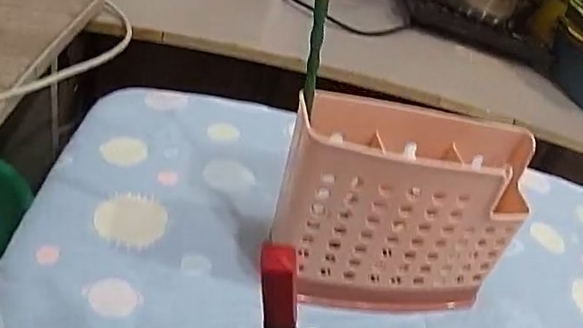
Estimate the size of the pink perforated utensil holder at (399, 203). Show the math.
Actual size ≈ 15.7 cm
Edge pixels: (385, 309), (420, 108)
Size in pixels = √((420 - 385)² + (309 - 108)²) = 204 px
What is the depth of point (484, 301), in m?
0.431
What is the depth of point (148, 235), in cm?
41.2
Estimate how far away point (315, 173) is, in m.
0.322
